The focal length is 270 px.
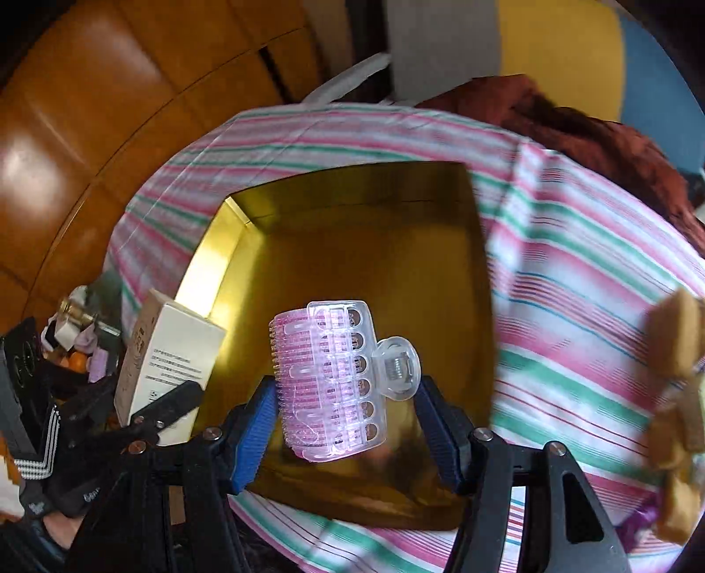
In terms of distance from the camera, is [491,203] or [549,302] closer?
[549,302]

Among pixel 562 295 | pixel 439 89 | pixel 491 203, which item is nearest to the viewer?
pixel 562 295

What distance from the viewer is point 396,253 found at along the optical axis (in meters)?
0.235

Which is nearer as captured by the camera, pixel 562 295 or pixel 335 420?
pixel 335 420

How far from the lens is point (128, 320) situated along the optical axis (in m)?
0.329

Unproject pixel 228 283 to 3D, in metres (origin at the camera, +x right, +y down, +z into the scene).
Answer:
(-0.134, -0.027, 0.286)

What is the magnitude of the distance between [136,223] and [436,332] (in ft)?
2.228

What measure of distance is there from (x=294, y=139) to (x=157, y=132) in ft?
1.953

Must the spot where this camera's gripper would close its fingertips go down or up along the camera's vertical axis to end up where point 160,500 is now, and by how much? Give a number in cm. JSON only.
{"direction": "down", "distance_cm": 2.6}

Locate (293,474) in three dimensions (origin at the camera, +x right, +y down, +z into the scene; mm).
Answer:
(-41, 131, 180)

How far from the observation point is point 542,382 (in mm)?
156

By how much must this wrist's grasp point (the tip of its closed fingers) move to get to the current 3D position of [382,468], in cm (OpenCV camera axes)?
(2.4, 7.8, 3.8)

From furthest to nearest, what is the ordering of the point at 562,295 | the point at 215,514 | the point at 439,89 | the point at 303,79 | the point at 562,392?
1. the point at 303,79
2. the point at 439,89
3. the point at 562,295
4. the point at 562,392
5. the point at 215,514

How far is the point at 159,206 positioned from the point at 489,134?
64.6 cm

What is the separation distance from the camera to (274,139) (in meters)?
0.419

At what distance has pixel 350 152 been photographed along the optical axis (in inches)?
12.93

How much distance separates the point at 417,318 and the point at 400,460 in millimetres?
108

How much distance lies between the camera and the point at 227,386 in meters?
0.229

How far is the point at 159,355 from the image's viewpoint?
13.8cm

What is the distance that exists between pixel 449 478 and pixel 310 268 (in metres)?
0.219

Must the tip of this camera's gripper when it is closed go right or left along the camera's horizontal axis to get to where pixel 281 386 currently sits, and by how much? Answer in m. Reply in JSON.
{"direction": "left", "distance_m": 0.030}

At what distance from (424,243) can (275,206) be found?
17.2 centimetres

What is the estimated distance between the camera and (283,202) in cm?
28.1

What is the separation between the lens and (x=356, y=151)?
12.85 inches

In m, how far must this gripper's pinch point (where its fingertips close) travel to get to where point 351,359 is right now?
0.020

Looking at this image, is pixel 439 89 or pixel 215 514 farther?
pixel 439 89

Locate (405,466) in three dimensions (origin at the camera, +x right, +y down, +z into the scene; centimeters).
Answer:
(4.1, 11.1, 16.3)
